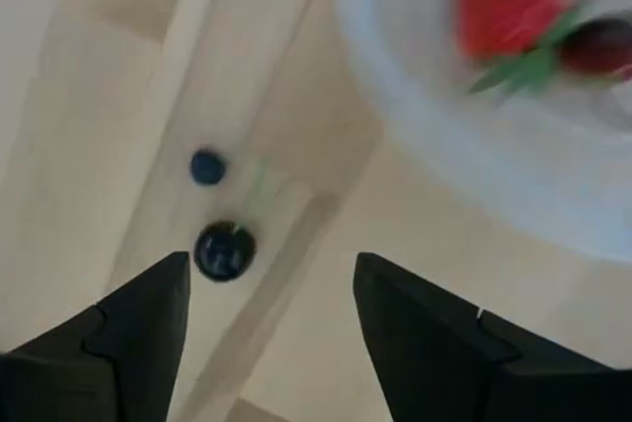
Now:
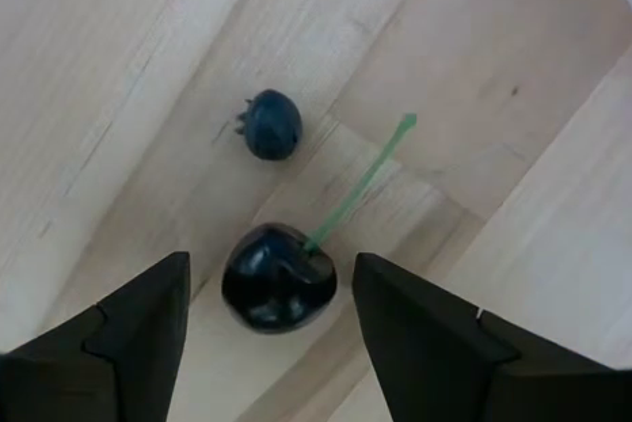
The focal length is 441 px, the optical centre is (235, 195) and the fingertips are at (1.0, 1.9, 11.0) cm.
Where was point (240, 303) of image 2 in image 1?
[204, 263]
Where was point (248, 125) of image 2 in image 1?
[193, 170]
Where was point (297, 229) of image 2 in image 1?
[230, 221]
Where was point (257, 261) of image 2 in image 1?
[209, 243]
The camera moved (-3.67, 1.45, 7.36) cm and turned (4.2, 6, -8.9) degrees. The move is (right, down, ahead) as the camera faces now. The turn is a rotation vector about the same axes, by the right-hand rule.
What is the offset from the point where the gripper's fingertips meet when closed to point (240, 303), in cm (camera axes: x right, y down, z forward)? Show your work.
Same point in image 1: (204, 263)
Lens distortion: small
Corrected for the turn = (204, 263) rotated by (-4.2, -6, 8.9) degrees = (143, 288)
Shift in x = 143 - 240 = -97 px
Pixels from centre = 143 - 235 = -92 px
Depth = (focal length · move right - pixels from centre · move ahead) / shift = (441 · (-3.67) - (-92) · 7.36) / (-97) = (-1618.47 - (-677.12)) / (-97) = -941.35 / (-97) = 9.7 cm
Right of the camera = (x - centre x) · depth / focal length = (240 - 235) · 9.7 / 441 = 0.1 cm
Down from the camera = (y - centre y) · depth / focal length = (303 - 195) · 9.7 / 441 = 2.4 cm
From the fingertips = (right, down, depth) - fingertips = (0.1, 2.4, 9.7) - (1.0, 1.9, 11.0) = (-0.9, 0.5, -1.3) cm
Between the fingers? yes
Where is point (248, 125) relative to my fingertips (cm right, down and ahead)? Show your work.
Same point in image 1: (193, 170)
Lens distortion: small
Corrected for the turn = (193, 170) rotated by (-4.2, -6, 8.9) degrees = (148, 192)
Shift in x = 148 - 248 = -100 px
Pixels from centre = 148 - 235 = -87 px
Depth = (focal length · move right - pixels from centre · move ahead) / shift = (441 · (-3.67) - (-87) · 7.36) / (-100) = (-1618.47 - (-640.32)) / (-100) = -978.15 / (-100) = 9.8 cm
Right of the camera = (x - centre x) · depth / focal length = (248 - 235) · 9.8 / 441 = 0.3 cm
Down from the camera = (y - centre y) · depth / focal length = (125 - 195) · 9.8 / 441 = -1.6 cm
From the fingertips = (right, down, depth) - fingertips = (0.3, -1.6, 9.8) - (1.0, 1.9, 11.0) = (-0.7, -3.5, -1.2) cm
Between the fingers? no
